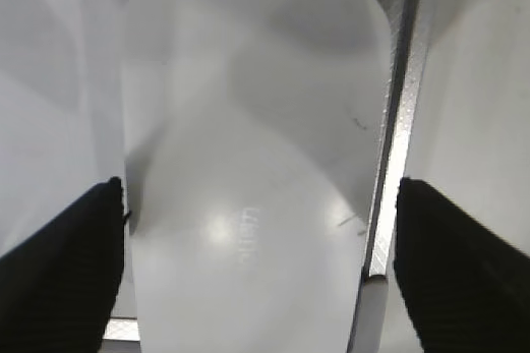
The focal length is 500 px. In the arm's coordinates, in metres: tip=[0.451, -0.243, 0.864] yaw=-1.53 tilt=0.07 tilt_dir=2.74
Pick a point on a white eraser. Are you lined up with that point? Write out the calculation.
White eraser: at (254, 170)
Where the gripper would land: (257, 200)
Gap right in the picture ≈ -0.001 m
Gap up in the picture ≈ 0.008 m
Picture right, in the arm's axes = (cos(yaw), sin(yaw)) = (cos(-1.53), sin(-1.53)) = (0.041, -0.999)
Picture up, in the arm's axes = (-sin(yaw), cos(yaw)) = (0.999, 0.041)
Move = gap right × picture right + gap up × picture up = -0.001 × (0.041, -0.999) + 0.008 × (0.999, 0.041) = (0.008, 0.001) m
New position = tip + move = (0.451, -0.243) + (0.008, 0.001) = (0.459, -0.242) m
Distance to move = √(0.008² + 0.001²) = 0.008 m
Lined up (within 0.02 m)? 0.008 < 0.02, so yes
